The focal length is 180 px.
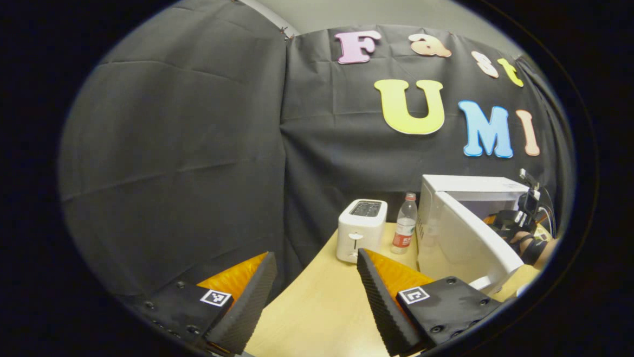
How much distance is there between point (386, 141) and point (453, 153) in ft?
1.156

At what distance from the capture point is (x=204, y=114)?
1.560 feet

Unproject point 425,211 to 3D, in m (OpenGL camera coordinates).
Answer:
(0.372, -0.130, -0.505)

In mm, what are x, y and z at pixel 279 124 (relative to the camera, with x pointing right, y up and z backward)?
(-194, 319, -851)

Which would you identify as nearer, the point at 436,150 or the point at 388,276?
the point at 388,276

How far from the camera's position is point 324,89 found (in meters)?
0.796

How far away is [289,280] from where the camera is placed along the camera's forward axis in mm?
909

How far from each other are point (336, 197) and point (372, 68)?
0.808 meters

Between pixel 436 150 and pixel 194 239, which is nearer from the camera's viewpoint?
pixel 194 239

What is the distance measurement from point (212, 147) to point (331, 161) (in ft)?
1.745

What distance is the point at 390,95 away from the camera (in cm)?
69.0

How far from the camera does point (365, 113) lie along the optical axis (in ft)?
2.432

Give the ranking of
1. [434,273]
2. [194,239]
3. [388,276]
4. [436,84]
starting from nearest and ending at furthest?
1. [388,276]
2. [434,273]
3. [194,239]
4. [436,84]

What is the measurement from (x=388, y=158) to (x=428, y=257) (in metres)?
0.521

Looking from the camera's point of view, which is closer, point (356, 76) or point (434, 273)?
point (434, 273)

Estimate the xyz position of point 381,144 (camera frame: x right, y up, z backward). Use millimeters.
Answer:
(295, 177, -735)

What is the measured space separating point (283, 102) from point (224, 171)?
53.6 centimetres

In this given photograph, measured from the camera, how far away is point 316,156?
0.835 m

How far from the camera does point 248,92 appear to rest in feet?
2.072

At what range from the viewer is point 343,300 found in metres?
0.325

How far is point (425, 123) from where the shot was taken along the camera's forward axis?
2.132 feet

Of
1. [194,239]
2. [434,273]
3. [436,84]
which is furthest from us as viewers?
[436,84]

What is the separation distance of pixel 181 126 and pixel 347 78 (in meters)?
0.805
